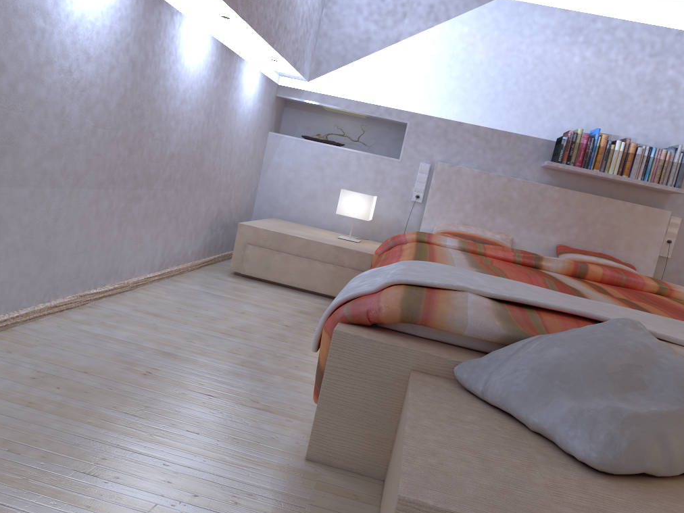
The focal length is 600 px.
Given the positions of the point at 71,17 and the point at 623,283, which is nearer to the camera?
the point at 71,17

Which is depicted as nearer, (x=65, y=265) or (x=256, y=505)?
(x=256, y=505)

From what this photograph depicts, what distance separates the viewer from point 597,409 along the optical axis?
1.19m

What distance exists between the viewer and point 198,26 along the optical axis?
9.68ft

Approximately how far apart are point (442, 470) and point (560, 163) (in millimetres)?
3497

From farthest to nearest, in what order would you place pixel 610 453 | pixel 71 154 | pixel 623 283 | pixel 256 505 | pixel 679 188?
pixel 679 188 → pixel 623 283 → pixel 71 154 → pixel 256 505 → pixel 610 453

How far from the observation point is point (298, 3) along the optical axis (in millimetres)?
3751

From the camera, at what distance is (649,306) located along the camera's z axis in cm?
240

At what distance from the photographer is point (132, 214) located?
8.97ft

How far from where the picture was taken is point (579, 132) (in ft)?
13.4

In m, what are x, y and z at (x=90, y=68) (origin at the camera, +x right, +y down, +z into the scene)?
(-0.91, -0.68, 2.17)

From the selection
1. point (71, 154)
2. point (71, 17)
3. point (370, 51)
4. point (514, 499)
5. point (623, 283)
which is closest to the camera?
point (514, 499)

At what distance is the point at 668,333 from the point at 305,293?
7.50 ft

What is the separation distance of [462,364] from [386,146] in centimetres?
348

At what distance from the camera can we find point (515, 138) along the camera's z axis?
4313 millimetres

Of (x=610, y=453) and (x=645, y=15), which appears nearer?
(x=610, y=453)

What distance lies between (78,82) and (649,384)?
2.01 metres

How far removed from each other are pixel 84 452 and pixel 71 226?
1.16 m

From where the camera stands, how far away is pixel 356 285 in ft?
6.18

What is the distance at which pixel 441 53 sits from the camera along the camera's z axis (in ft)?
14.2

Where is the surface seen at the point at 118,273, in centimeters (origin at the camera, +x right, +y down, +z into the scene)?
(-102, 8, 274)

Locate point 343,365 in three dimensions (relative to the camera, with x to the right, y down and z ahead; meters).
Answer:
(0.00, 0.28, 1.53)

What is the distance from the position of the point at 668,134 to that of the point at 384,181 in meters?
1.99
